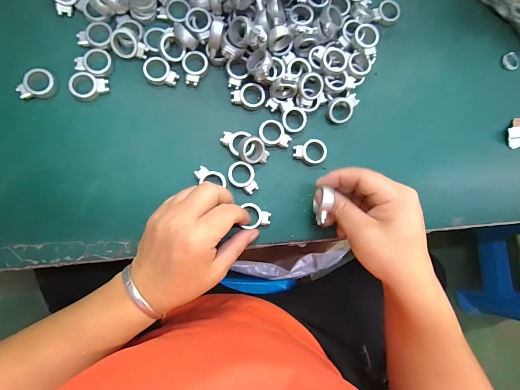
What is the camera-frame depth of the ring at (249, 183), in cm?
29.9
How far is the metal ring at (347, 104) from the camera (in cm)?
31.7
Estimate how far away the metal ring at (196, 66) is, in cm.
30.4
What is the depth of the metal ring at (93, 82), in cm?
28.7
